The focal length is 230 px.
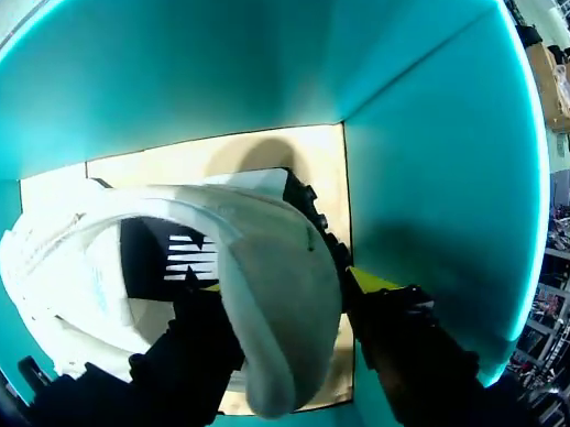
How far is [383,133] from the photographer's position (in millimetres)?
97

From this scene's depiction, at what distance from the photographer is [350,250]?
166 millimetres

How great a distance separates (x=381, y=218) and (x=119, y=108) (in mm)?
135

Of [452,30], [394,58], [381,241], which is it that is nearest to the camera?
[452,30]

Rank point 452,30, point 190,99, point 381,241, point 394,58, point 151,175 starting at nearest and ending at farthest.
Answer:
1. point 452,30
2. point 394,58
3. point 190,99
4. point 381,241
5. point 151,175

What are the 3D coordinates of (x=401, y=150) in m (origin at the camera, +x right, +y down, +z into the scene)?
(0.048, -0.026, 0.086)

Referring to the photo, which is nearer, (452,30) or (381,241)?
(452,30)

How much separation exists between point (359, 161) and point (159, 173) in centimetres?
13.4

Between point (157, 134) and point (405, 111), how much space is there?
0.128 m

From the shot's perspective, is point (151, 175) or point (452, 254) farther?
point (151, 175)

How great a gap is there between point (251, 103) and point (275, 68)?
33 millimetres

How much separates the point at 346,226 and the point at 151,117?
13.9 cm

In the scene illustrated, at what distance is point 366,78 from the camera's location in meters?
0.076

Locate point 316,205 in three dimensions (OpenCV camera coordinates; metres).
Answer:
(0.021, -0.006, 0.157)

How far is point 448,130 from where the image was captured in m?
0.055

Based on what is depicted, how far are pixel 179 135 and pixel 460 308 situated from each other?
0.162 m

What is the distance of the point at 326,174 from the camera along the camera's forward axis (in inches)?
6.06

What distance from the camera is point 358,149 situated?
13.0cm

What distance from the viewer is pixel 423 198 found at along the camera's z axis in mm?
77

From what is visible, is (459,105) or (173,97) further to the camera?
(173,97)

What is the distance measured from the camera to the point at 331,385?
19.0 cm

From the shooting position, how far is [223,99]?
8.6 centimetres

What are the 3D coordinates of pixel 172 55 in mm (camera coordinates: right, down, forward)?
(-32, -41, 47)
